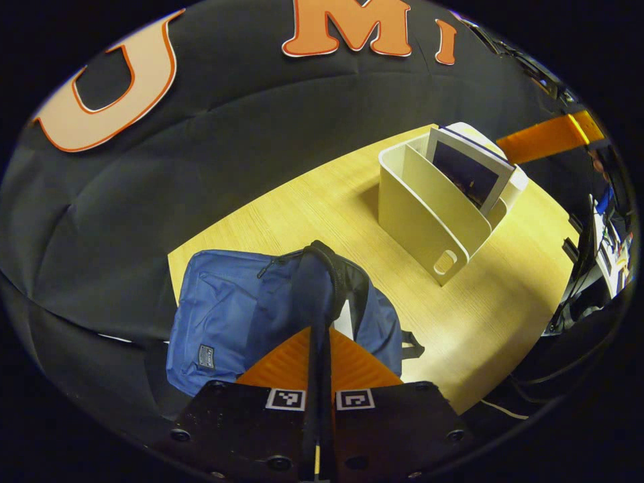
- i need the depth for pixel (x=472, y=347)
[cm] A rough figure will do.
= 30
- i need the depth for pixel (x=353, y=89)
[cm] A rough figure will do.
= 39
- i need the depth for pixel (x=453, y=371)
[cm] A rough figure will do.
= 28
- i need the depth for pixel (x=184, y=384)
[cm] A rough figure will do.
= 22
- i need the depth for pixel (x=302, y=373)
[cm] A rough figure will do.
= 8
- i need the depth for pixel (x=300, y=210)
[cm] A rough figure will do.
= 54
